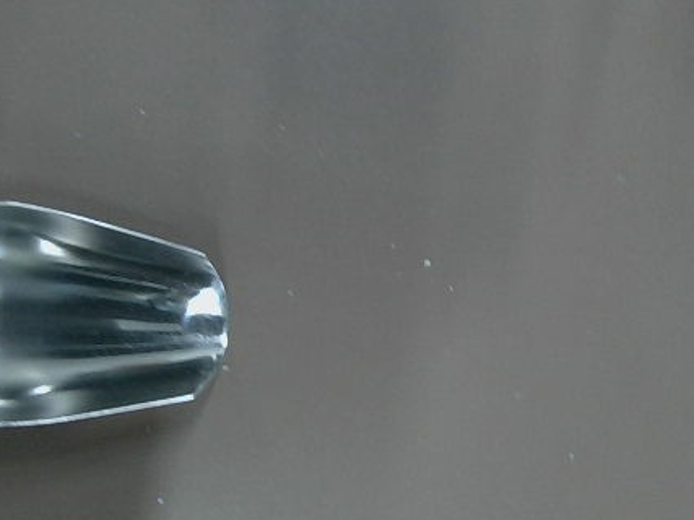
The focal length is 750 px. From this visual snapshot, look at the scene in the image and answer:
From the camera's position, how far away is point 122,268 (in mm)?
354

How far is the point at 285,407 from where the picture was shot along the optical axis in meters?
0.371

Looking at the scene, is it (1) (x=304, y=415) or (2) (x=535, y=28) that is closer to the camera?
(1) (x=304, y=415)

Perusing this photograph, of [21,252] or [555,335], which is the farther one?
[555,335]

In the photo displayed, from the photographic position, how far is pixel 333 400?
1.228 ft

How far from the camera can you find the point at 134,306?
356 mm

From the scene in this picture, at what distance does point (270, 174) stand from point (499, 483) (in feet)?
0.639

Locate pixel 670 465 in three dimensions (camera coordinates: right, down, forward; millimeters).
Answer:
(166, 106, 391)

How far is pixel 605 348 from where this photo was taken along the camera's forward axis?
0.393 m

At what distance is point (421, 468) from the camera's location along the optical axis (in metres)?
0.376

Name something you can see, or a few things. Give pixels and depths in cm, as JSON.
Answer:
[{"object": "metal scoop", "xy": [59, 314], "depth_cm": 34.6}]

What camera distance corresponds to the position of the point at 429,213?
0.389m

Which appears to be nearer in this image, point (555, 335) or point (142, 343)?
point (142, 343)

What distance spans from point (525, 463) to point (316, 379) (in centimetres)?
11.5

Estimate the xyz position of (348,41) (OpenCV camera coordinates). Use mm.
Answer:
(0, -111, 393)

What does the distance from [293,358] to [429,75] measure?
16.1cm

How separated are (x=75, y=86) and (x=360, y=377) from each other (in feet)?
0.669

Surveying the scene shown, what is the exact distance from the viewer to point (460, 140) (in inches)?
15.54
